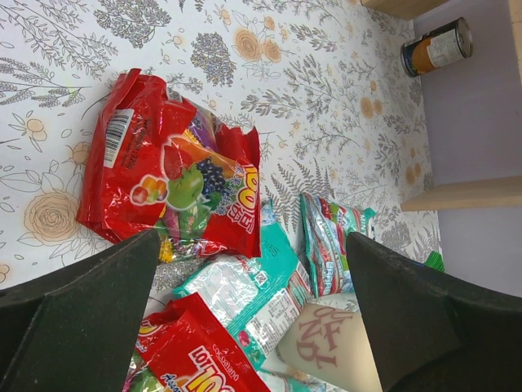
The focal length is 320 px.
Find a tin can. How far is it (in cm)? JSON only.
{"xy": [449, 44], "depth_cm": 58.6}
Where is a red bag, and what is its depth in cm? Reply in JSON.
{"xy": [152, 177], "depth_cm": 24.1}
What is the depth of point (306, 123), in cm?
44.7
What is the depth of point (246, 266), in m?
0.327
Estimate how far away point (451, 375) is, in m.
0.071
